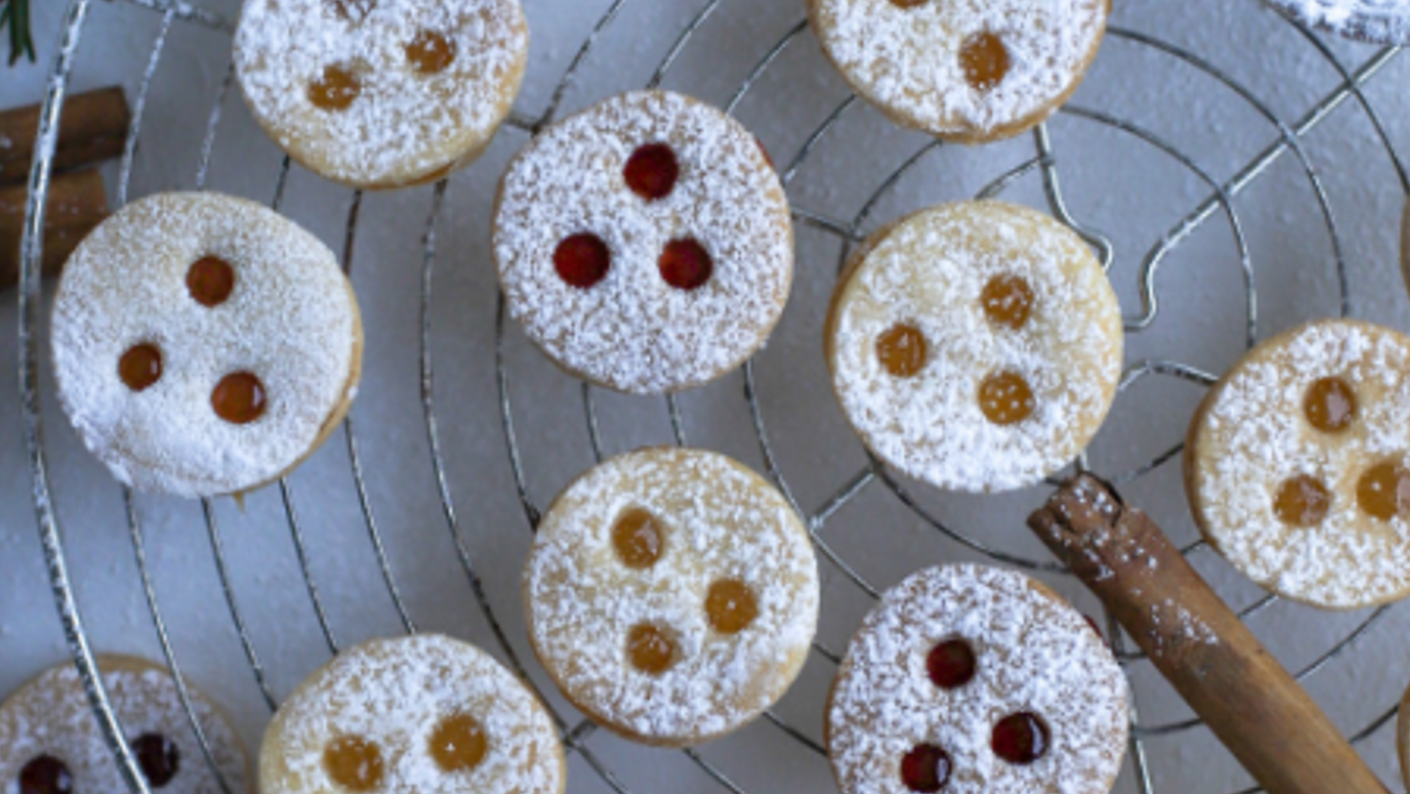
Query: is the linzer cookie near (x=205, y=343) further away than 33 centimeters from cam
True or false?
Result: true
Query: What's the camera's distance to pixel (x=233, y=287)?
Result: 50.0 centimeters
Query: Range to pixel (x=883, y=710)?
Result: 50.2 centimeters
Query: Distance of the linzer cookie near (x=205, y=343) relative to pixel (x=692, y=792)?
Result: 11.8 centimeters
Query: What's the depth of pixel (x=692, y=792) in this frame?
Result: 53.6 centimeters
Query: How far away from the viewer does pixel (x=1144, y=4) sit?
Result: 54.2 centimeters
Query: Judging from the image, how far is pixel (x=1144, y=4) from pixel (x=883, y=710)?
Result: 13.1 centimeters
